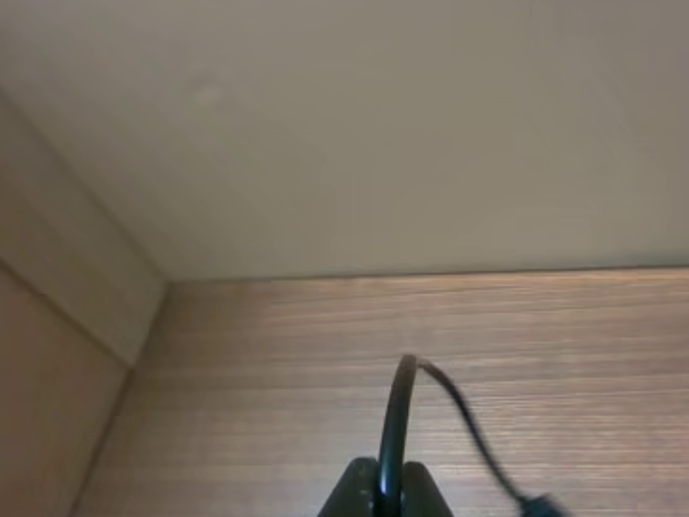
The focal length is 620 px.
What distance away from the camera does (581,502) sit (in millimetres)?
437

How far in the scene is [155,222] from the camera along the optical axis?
643 millimetres

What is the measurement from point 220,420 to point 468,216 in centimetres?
29.8

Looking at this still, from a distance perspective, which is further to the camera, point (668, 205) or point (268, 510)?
point (268, 510)

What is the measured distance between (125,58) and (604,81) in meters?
0.346

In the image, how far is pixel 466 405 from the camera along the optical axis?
51.1 centimetres

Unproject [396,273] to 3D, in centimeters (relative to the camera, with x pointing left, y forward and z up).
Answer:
(-5.3, 62.6, -1.6)

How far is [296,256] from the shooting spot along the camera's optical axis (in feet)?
2.097

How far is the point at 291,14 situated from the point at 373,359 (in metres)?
0.306

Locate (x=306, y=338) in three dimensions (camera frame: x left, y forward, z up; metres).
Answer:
(0.036, 0.615, -0.079)

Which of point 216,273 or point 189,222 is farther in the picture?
point 216,273

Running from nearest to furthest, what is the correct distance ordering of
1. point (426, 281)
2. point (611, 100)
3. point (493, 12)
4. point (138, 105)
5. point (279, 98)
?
point (493, 12) → point (611, 100) → point (279, 98) → point (138, 105) → point (426, 281)

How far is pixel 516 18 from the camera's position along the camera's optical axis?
15.02 inches

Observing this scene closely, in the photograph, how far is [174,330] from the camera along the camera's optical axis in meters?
0.681

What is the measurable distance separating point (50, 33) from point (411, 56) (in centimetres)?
26.7

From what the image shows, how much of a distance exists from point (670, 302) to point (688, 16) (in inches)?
9.79

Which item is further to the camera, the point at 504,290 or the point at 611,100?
the point at 504,290

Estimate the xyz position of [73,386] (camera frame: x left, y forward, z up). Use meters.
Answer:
(0.253, 0.598, -0.120)

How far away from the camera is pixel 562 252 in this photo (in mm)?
551

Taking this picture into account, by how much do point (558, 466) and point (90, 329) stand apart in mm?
450

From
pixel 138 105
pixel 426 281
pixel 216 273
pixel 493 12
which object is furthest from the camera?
pixel 216 273

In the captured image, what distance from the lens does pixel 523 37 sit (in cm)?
39.1

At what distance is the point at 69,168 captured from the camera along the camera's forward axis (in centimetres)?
59.9
